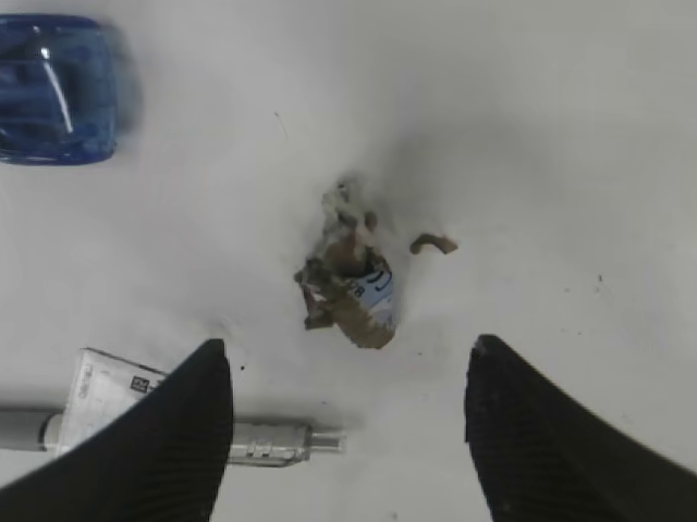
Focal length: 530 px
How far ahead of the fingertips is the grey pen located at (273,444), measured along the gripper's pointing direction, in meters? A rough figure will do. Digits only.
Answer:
0.03
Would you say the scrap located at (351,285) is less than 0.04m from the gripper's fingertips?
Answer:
yes
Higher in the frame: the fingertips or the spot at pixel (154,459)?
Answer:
the fingertips
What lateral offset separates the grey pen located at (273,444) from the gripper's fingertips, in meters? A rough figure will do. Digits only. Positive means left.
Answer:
0.02
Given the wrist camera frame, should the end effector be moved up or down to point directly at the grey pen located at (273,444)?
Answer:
down
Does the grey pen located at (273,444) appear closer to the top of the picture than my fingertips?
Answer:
no
